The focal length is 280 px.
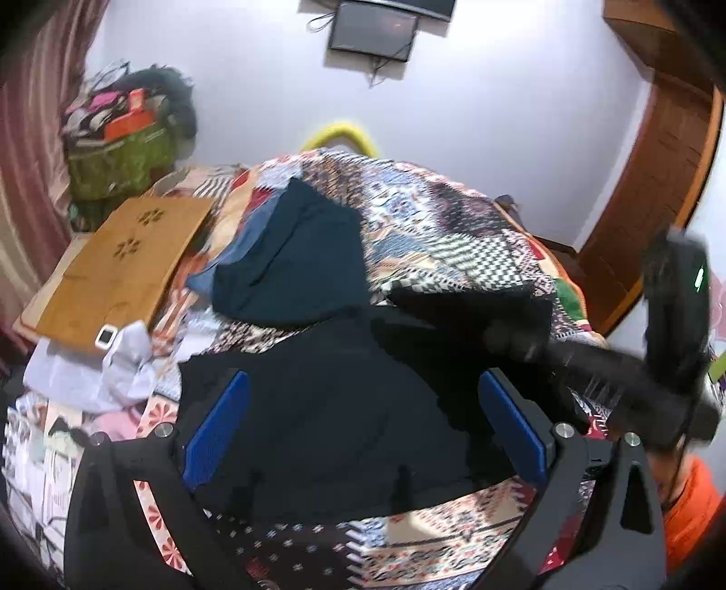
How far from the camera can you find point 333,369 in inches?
10.73

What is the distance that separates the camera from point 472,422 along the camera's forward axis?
230mm

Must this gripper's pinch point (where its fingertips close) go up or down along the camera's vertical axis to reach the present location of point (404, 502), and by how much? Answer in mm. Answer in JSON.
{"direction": "down", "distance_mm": 127}

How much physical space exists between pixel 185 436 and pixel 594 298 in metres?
2.361

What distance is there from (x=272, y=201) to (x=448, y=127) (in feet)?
4.143

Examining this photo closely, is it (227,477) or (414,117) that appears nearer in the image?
(227,477)

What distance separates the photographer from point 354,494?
0.174 metres

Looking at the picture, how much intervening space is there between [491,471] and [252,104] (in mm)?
1649

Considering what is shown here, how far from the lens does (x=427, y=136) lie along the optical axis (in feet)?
4.492

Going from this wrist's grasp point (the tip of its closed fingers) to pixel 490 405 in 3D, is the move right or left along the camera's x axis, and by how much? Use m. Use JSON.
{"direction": "right", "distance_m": 0.050}

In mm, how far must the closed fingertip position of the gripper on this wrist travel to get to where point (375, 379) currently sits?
145

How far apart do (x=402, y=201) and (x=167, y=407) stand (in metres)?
0.696

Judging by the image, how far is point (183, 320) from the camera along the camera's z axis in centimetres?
42.7

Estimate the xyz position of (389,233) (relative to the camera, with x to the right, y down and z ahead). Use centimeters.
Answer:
(5.3, -12.8, 59.5)

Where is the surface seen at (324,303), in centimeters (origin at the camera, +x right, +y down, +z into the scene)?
(-6.1, 1.8, 41.4)

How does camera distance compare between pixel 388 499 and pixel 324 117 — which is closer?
pixel 388 499

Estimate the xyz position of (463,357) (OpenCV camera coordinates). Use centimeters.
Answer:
(10.7, 7.2, 28.6)

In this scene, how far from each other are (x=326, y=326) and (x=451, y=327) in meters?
0.162

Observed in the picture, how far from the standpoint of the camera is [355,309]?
34.9 cm

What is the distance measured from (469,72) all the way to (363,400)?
162.7cm

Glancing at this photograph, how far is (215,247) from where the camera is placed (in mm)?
509

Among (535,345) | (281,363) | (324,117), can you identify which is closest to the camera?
(535,345)

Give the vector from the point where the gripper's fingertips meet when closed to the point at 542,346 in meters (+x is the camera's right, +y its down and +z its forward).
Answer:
(0.110, -0.001, 0.014)

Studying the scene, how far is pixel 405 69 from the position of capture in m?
1.079

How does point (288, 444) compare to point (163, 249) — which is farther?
point (163, 249)

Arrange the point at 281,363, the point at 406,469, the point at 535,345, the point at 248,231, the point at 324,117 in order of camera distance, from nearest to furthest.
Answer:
the point at 535,345, the point at 406,469, the point at 281,363, the point at 248,231, the point at 324,117

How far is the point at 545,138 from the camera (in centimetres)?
132.2
